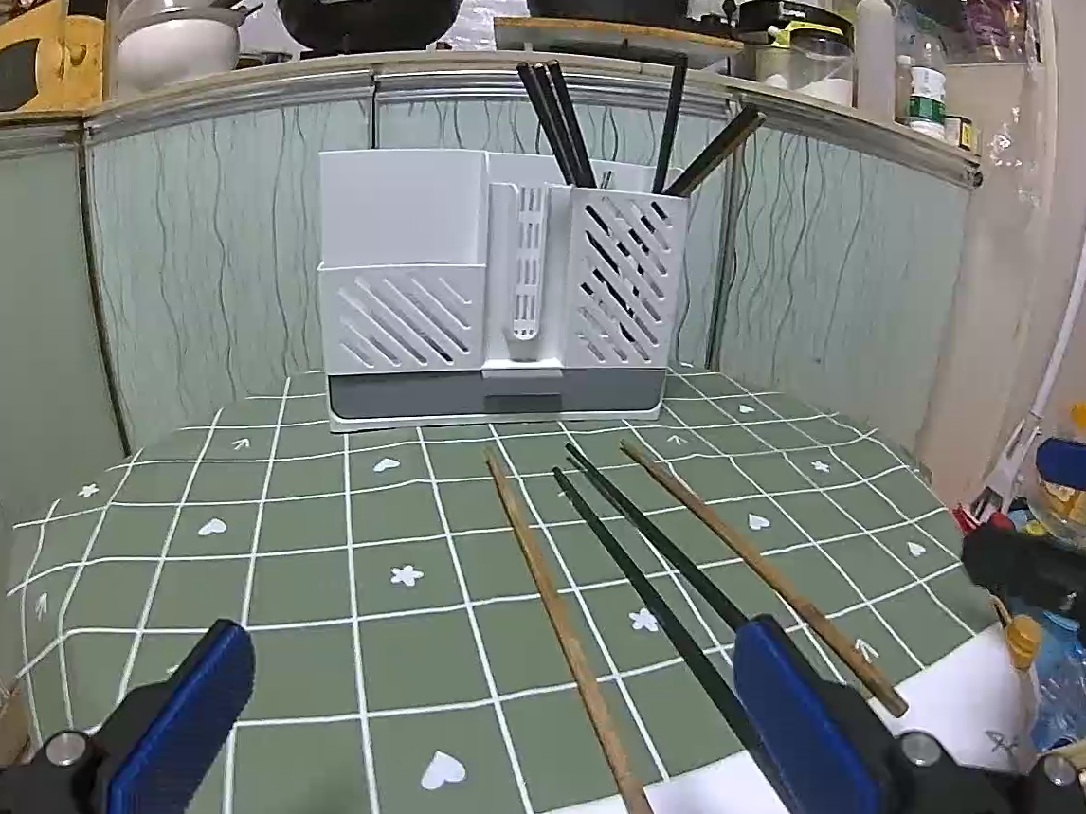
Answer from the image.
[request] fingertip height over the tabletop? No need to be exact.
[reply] The tips are 80 mm up.
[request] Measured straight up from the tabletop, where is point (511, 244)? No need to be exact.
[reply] It's 122 mm up.
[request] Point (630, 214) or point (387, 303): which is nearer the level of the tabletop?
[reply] Point (387, 303) is lower.
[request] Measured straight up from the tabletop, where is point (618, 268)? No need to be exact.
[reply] Its height is 110 mm.
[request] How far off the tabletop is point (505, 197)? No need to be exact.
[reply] It's 153 mm up.
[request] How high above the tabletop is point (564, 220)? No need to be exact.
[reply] It's 139 mm up.
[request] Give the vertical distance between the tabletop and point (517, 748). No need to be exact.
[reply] It's 0 mm up.
